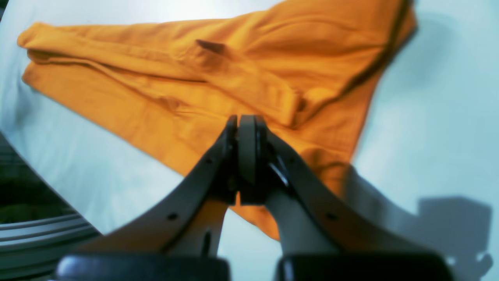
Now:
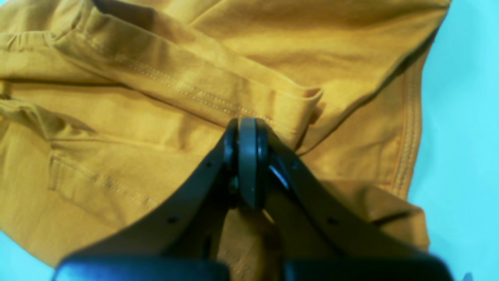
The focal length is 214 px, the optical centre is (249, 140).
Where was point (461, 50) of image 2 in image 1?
[417, 61]
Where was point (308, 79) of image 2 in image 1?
[310, 84]
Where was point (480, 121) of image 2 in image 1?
[428, 108]
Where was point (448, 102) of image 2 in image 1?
[405, 96]
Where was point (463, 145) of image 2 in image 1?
[414, 124]
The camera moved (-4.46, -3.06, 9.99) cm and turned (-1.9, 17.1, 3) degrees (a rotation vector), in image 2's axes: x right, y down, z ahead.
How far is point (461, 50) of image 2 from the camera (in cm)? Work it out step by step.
In image 1: (417, 61)
Lens distortion: small
Without the rotation = (417, 61) rotated by (1.9, -17.1, -3) degrees = (329, 60)
Parallax in x = 329 - 461 = -132 px
Pixels from centre = 329 - 249 = 80 px
Depth = (focal length * move right - pixels from centre * move ahead) / parallax = (214 * (-4.46) - 80 * 9.99) / (-132) = (-954.44 - 799.2) / (-132) = -1753.64 / (-132) = 13.3 cm
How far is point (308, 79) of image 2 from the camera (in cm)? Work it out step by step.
In image 1: (310, 84)
Lens distortion: small
Without the rotation = (310, 84) rotated by (1.9, -17.1, -3) degrees = (242, 77)
Parallax in x = 242 - 308 = -66 px
Pixels from centre = 242 - 249 = -7 px
Depth = (focal length * move right - pixels from centre * move ahead) / parallax = (214 * (-4.46) - (-7) * 9.99) / (-66) = (-954.44 - (-69.93)) / (-66) = -884.51 / (-66) = 13.4 cm
